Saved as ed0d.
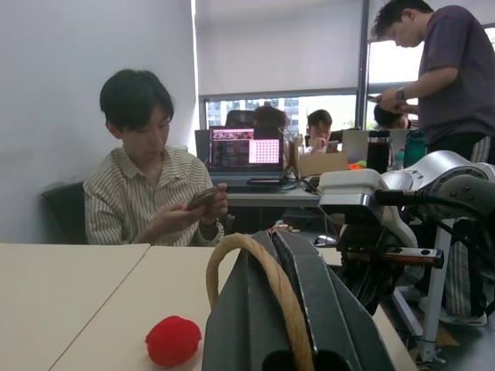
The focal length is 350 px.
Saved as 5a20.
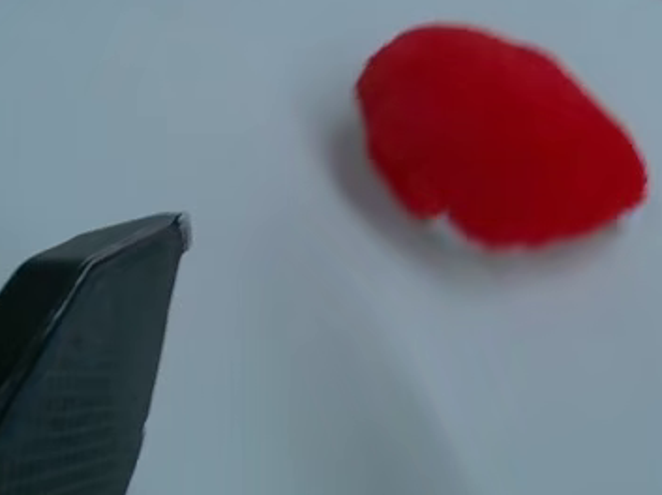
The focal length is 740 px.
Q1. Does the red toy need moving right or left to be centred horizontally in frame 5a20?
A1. Left

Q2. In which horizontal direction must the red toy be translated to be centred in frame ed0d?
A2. Right

